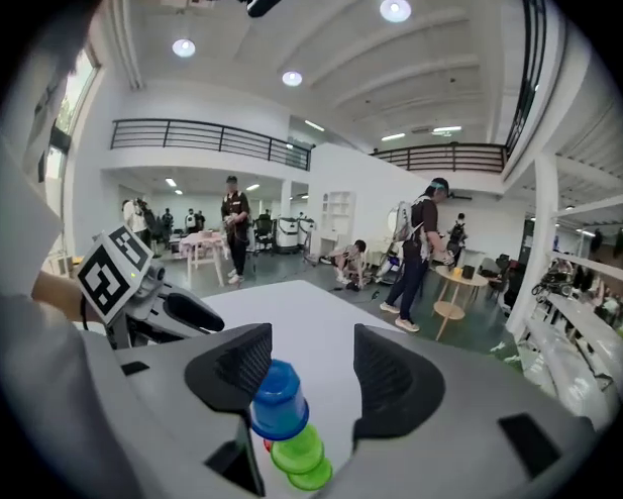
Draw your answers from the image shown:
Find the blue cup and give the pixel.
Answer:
[276,400]

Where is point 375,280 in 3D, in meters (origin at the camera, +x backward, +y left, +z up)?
(-2.844, -1.244, -0.605)

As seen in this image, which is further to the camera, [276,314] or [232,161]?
[232,161]

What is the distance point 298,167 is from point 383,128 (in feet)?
17.151

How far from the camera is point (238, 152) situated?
3.925m

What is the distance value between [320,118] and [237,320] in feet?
23.902

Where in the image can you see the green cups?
(299,457)

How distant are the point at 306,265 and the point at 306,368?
11.417ft

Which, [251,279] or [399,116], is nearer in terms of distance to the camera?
[251,279]

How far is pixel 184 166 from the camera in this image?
3080 millimetres

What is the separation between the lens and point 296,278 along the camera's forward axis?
301.1 centimetres

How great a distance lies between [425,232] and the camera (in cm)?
136.3

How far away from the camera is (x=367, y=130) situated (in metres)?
6.564

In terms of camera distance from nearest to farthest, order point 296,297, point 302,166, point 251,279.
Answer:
1. point 296,297
2. point 251,279
3. point 302,166

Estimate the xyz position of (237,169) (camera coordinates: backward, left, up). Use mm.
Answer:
(-3952, 2164, 2351)

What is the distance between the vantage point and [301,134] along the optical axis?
19.155ft

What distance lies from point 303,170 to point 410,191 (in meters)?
3.686

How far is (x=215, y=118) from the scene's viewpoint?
125.26 inches

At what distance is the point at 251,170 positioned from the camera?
4191 millimetres
